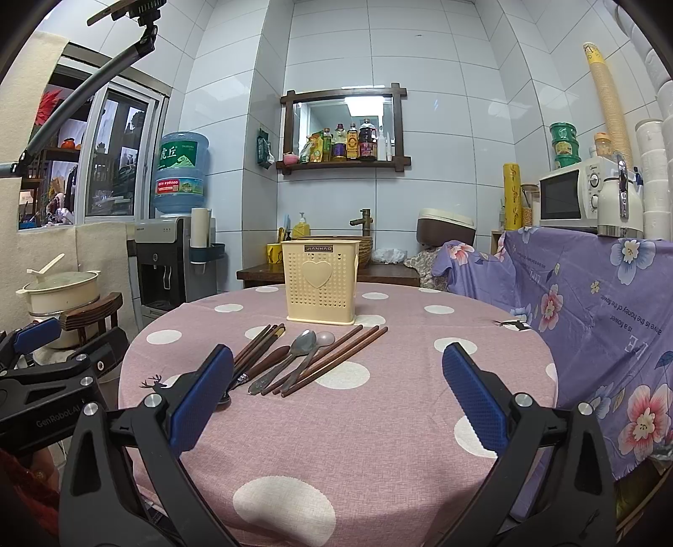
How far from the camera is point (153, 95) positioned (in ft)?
2.878

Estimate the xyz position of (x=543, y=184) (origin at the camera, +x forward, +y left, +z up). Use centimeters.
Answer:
(83.5, -92.4, 39.0)

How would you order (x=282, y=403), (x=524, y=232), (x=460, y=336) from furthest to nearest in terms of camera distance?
(x=524, y=232) → (x=460, y=336) → (x=282, y=403)

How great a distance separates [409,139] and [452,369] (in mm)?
1508

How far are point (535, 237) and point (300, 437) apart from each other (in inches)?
42.96

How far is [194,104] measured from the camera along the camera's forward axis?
1101mm

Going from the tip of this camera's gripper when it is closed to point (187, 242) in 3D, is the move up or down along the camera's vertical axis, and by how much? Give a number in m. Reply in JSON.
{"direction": "up", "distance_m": 0.159}

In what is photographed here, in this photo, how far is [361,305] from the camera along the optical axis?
60.7 centimetres

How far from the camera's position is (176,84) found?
39.22 inches

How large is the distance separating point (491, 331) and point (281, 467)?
417 mm

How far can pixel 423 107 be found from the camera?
126.0cm

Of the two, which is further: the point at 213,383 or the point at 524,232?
the point at 524,232

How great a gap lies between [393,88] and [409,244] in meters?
0.958

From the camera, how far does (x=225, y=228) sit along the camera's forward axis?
3.820ft

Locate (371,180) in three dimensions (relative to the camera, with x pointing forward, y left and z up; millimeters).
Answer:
(1397, -191, 517)

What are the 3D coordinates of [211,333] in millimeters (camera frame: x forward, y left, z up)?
(413, 223, -110)

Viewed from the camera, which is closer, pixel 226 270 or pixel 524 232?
pixel 524 232

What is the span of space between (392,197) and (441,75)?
926 millimetres

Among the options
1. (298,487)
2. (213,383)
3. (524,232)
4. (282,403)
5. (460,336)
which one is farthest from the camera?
(524,232)

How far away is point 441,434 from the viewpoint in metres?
0.183

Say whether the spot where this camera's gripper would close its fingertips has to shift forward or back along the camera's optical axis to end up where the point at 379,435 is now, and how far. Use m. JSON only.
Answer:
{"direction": "forward", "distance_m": 0.063}

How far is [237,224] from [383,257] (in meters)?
0.767

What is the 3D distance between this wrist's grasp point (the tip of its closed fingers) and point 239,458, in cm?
14.0

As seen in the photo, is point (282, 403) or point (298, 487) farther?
point (282, 403)

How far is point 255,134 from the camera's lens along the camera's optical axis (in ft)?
3.805

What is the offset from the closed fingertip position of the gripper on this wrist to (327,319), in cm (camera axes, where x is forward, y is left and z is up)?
(35.4, 1.9, -5.3)

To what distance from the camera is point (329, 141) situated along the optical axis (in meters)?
1.331
